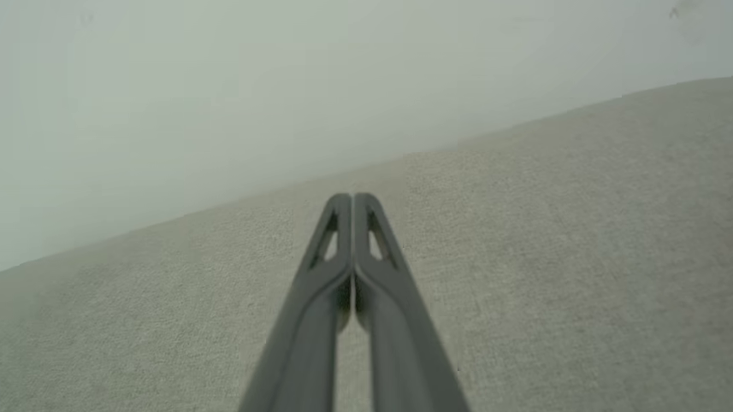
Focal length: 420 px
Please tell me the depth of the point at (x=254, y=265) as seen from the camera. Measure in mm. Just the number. 353
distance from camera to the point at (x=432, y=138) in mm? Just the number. 617
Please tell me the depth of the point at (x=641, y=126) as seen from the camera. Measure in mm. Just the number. 355
